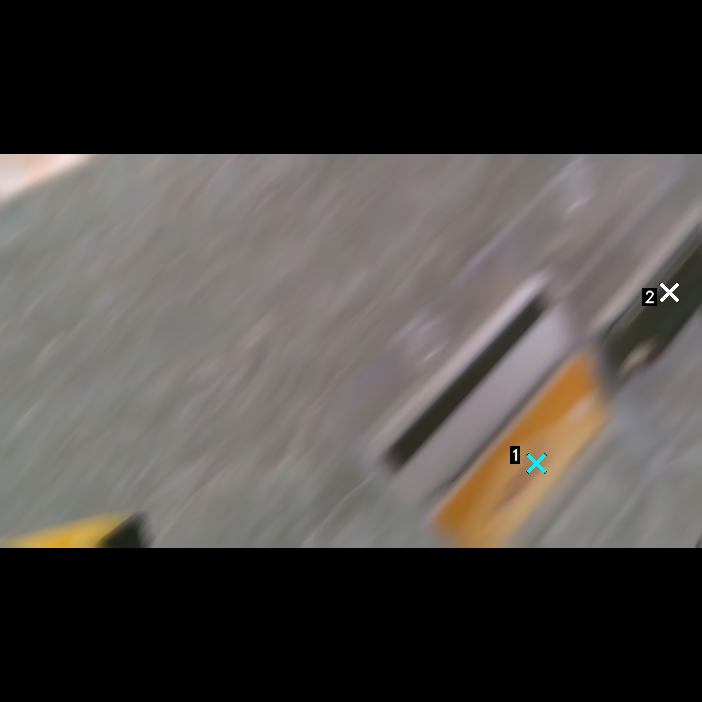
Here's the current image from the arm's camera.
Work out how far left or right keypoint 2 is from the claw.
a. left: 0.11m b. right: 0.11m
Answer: b
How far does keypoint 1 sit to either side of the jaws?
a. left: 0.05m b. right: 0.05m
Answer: b
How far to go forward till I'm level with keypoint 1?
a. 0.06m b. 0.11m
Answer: b
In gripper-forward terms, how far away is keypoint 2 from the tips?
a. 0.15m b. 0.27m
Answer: a
